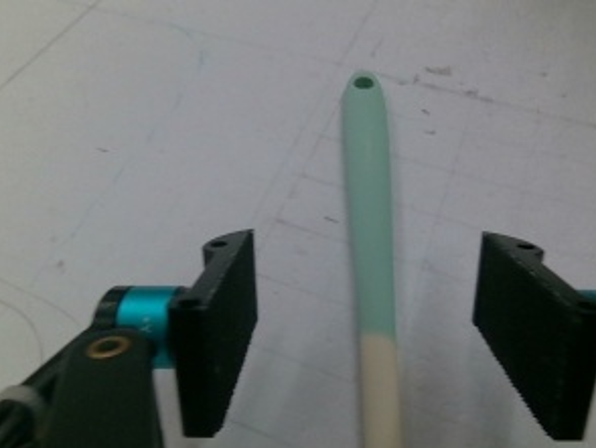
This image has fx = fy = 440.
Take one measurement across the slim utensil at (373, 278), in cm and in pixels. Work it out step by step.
True span ~ 1.1 cm
Opposite edges: (353, 280), (393, 278)
Span in pixels = sqrt((393 - 353)**2 + (280 - 278)**2) = 40 px
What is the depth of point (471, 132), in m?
0.160
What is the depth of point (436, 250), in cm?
13.5
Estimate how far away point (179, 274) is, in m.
0.132
